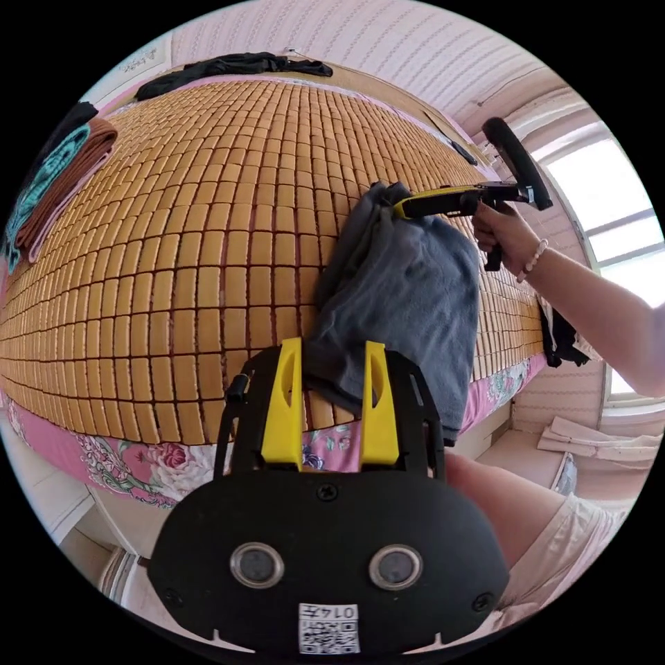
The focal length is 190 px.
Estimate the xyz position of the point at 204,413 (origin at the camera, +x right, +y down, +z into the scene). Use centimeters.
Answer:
(-12.0, 6.9, 14.7)

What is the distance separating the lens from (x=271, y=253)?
189mm

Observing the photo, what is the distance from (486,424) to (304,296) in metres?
1.76

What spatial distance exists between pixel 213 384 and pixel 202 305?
0.07m

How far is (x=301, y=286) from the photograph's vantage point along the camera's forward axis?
19.8cm

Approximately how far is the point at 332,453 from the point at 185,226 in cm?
29.8

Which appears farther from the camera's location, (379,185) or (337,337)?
(379,185)

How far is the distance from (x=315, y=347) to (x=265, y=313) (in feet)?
0.19

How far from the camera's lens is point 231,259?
0.17 meters

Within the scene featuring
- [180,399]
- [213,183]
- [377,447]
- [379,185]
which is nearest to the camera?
[377,447]

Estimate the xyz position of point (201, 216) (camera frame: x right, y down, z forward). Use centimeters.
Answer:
(-14.7, -13.4, 15.9)

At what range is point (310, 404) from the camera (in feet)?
0.62

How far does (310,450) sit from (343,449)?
0.04m

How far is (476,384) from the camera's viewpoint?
11.27 inches

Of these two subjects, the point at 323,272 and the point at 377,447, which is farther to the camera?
the point at 323,272

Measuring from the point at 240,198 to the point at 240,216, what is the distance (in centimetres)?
3.1

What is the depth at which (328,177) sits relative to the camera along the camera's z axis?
23.1 cm

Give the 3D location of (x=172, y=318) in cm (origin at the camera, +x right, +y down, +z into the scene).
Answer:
(-15.2, -1.8, 14.4)

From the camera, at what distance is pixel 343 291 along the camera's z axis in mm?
190

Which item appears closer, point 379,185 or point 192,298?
point 192,298

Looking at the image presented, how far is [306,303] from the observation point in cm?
19.8

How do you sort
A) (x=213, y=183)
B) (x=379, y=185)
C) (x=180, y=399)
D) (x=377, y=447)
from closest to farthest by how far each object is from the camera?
(x=377, y=447) < (x=180, y=399) < (x=213, y=183) < (x=379, y=185)

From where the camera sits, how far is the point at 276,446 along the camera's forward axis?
0.203 feet
